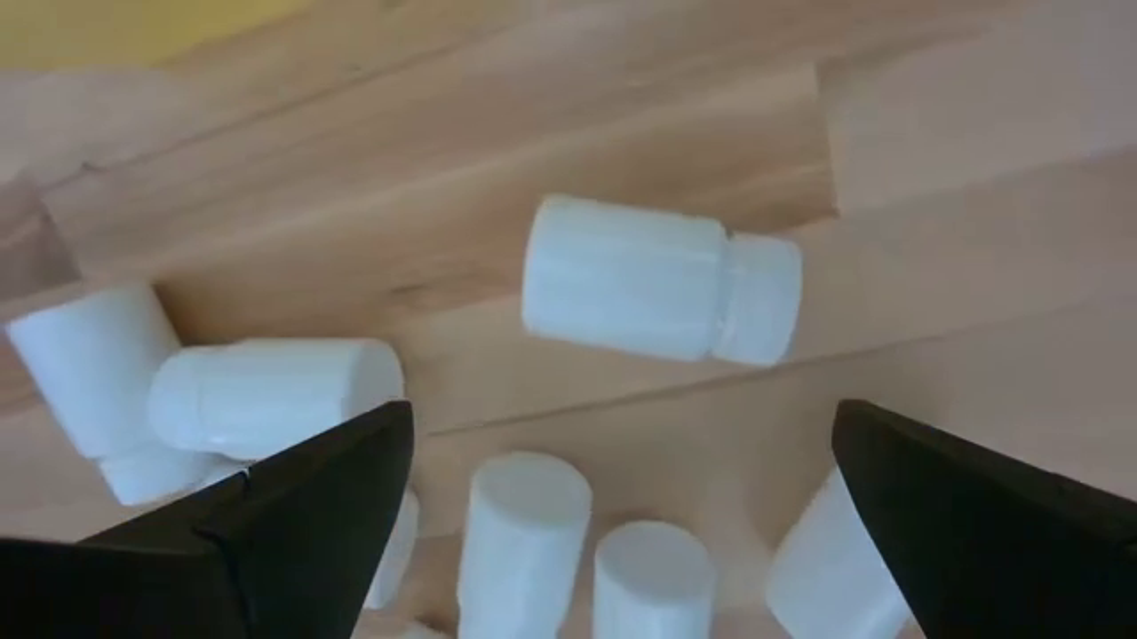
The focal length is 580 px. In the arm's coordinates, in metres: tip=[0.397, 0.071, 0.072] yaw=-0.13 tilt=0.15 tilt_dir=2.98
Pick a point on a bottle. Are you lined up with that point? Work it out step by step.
Bottle: pixel (649, 284)
Where the gripper would land: (638, 332)
Error right in the picture ≈ 0.002 m
Error up in the picture ≈ 0.013 m
Picture right, in the arm's axes = (cos(yaw), sin(yaw)) = (cos(-0.13), sin(-0.13)) = (0.992, -0.130)
Picture up, in the arm's axes = (-sin(yaw), cos(yaw)) = (0.130, 0.992)
Move = error right · picture right + error up · picture up = 0.002 · (0.992, -0.130) + 0.013 · (0.130, 0.992) = (0.004, 0.013) m
Goal = tip + move = (0.397, 0.071) + (0.004, 0.013) = (0.401, 0.084) m
Distance to move = √(0.004² + 0.013²) = 0.014 m
Lined up (within 0.02 m)? 0.014 < 0.02, so yes
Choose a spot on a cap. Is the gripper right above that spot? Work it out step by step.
Cap: pixel (658, 577)
Where the gripper would land: (638, 332)
Error right in the picture ≈ 0.010 m
Error up in the picture ≈ -0.083 m
Picture right, in the arm's axes = (cos(yaw), sin(yaw)) = (cos(-0.13), sin(-0.13)) = (0.992, -0.130)
Picture up, in the arm's axes = (-sin(yaw), cos(yaw)) = (0.130, 0.992)
Move = error right · picture right + error up · picture up = 0.010 · (0.992, -0.130) + (-0.083) · (0.130, 0.992) = (-0.001, -0.084) m
Goal = tip + move = (0.397, 0.071) + (-0.001, -0.084) = (0.396, -0.013) m
Distance to move = √((-0.001)² + (-0.084)²) = 0.084 m
Lined up (within 0.02 m)? 0.084 ≥ 0.02, so no
